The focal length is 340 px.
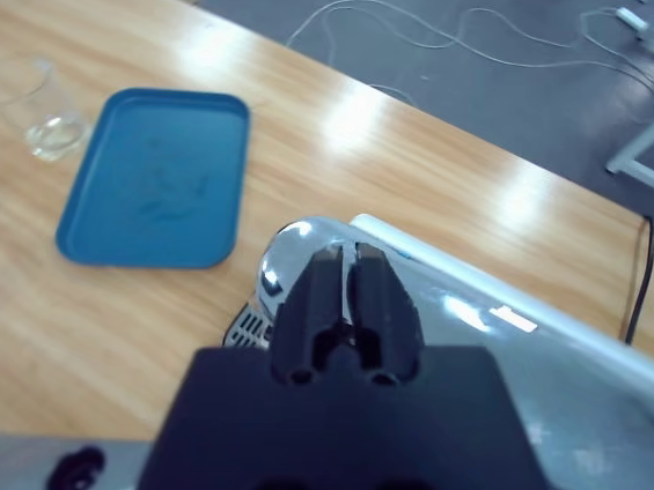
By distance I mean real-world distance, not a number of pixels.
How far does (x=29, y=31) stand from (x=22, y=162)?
23.7 centimetres

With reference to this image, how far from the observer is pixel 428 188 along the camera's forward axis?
416 millimetres

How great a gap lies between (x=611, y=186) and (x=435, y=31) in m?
1.146

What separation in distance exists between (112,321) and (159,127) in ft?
0.773

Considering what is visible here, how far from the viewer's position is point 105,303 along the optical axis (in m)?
0.331

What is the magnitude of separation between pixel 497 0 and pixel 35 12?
2320 mm

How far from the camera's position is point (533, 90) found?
1665 mm

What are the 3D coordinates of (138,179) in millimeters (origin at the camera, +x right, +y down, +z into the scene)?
(-206, -71, 394)

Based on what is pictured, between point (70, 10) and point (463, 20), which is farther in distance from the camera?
point (463, 20)

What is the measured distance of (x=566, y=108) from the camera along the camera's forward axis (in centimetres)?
162.8

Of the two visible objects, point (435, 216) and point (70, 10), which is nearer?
point (435, 216)

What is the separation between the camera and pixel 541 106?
1618 mm

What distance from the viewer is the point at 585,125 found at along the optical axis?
5.197 ft

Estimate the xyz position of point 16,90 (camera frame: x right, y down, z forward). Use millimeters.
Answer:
(-329, -164, 384)

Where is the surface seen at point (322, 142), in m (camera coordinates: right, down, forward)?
(-0.005, -0.127, 0.438)

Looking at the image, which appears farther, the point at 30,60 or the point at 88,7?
the point at 88,7

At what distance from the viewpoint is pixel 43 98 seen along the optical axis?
347 millimetres

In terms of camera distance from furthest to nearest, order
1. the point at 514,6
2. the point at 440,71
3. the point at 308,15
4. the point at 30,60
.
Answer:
the point at 514,6, the point at 308,15, the point at 440,71, the point at 30,60

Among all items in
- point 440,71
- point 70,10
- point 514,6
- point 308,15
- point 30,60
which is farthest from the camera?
point 514,6

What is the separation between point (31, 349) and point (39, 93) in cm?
23.8

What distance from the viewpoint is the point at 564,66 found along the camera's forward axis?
1.780 meters

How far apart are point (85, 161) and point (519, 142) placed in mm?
1606

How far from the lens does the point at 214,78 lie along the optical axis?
0.475 metres
